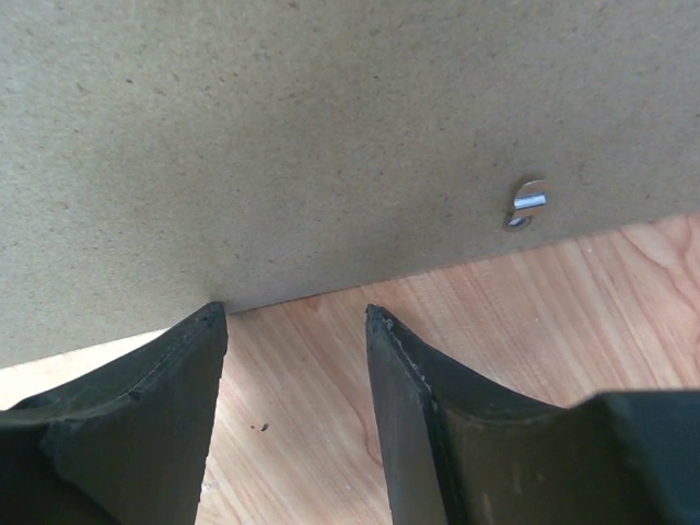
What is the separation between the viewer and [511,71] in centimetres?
11.7

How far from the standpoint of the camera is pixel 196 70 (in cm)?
10.9

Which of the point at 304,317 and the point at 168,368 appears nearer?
the point at 168,368

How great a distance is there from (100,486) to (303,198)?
87 mm

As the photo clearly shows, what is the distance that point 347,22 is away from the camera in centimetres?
10.7

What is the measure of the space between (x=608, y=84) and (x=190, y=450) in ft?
0.436

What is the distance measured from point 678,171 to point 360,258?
3.61 inches

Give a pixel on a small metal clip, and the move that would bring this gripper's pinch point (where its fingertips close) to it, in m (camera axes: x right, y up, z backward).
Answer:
[525, 202], offset (0.067, 0.034, 0.011)

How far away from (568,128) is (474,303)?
57 millimetres

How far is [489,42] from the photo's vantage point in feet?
0.369

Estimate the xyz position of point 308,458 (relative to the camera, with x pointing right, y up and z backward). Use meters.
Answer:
(-0.015, -0.069, -0.165)

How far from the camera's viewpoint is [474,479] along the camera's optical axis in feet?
0.184

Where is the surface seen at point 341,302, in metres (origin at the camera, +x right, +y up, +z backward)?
(-0.003, -0.013, -0.151)

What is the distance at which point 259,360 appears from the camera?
155mm

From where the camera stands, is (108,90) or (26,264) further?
(26,264)

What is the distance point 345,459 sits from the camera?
0.540 feet

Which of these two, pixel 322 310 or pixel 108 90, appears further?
pixel 322 310

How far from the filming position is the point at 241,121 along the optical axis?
0.117 meters
